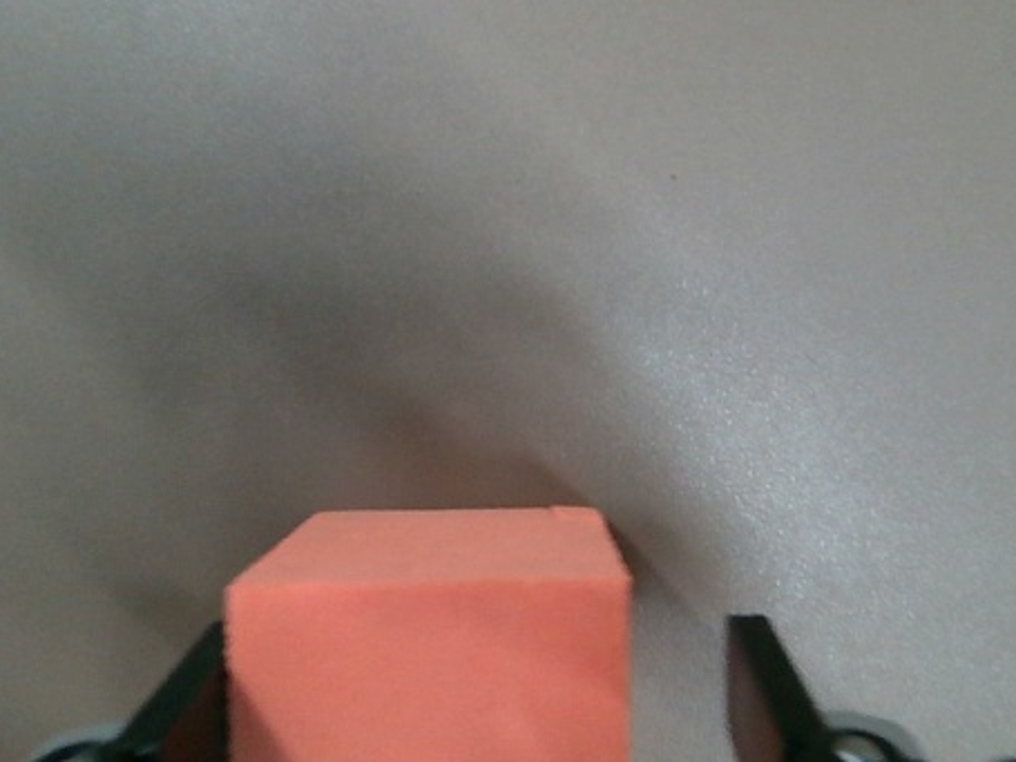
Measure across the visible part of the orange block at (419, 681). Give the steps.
Real size ≈ 6.0 cm
Opposite edges: (231, 683), (629, 680)
Size in the image = √((629 - 231)² + (683 - 680)²) = 398 px
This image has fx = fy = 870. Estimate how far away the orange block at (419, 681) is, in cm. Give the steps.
Depth = focal length · real size / size in the image = 870 · 6.0 / 398 = 13.1 cm
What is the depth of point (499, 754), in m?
0.13
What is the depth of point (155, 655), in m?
0.19
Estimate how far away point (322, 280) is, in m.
0.19
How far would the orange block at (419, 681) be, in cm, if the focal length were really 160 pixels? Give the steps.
Depth = focal length · real size / size in the image = 160 · 6.0 / 398 = 2.4 cm
